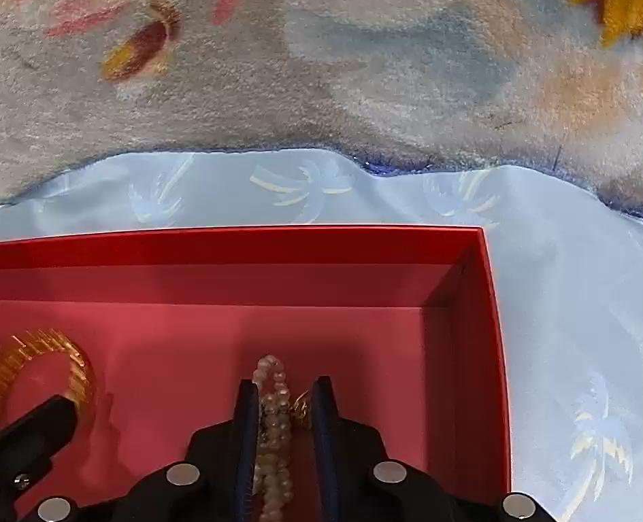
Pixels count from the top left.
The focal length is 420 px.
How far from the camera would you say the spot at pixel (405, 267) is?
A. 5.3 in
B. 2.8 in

A. 5.3 in

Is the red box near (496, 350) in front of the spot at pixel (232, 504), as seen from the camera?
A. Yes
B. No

B. No

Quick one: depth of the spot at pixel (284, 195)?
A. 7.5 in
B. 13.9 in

A. 7.5 in

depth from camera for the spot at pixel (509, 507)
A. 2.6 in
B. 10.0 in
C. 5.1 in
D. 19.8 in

A. 2.6 in

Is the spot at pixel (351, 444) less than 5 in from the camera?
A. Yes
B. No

A. Yes

